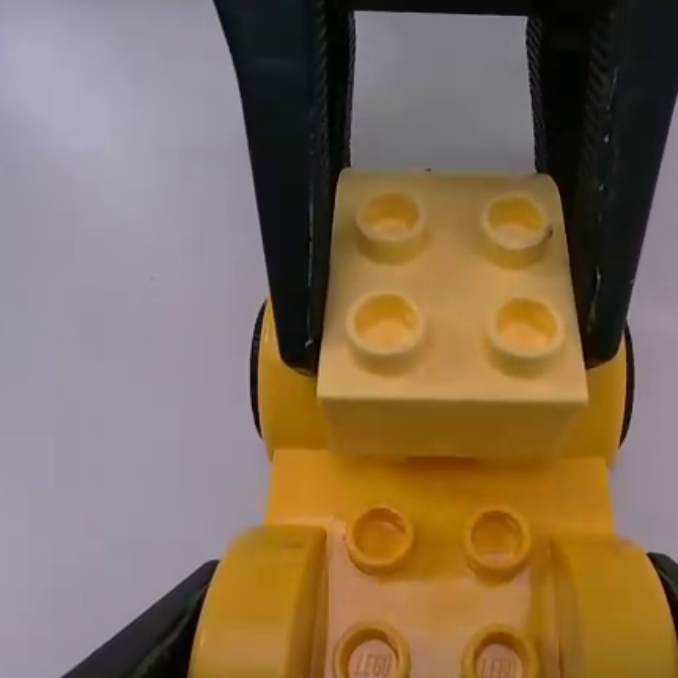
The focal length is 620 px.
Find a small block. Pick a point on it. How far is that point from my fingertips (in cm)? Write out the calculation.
Where the fingertips would meet: pixel (437, 595), depth ≈ 9.5 cm
Small block: pixel (450, 364), depth ≈ 7.5 cm
Ahead = object depth - fingertip depth = 7.5 - 9.5 = -2.0 cm
Right of the fingertips ≈ 0.1 cm
Down from the fingertips ≈ -3.5 cm
Total distance = √(ahead² + right² + down²) = √((-2.0)² + 0.1² + (-3.5)²) = 4.0 cm
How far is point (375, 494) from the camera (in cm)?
9.3
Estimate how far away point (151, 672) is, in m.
0.068
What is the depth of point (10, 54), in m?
0.190
